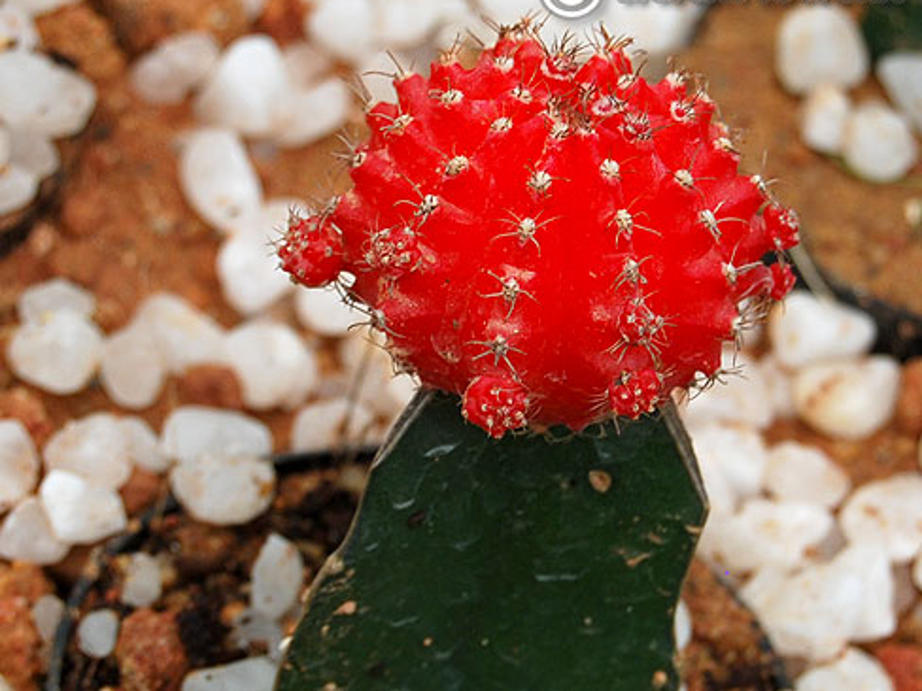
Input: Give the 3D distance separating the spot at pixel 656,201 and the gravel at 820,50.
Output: Best guess: 102 mm.
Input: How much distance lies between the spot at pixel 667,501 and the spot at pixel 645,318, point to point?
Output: approx 18 mm
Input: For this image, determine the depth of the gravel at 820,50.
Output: About 255 mm from the camera.
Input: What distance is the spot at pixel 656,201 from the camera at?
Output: About 159 mm.
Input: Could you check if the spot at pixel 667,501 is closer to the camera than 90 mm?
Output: Nope.
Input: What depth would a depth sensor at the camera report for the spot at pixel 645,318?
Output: Looks like 156 mm.
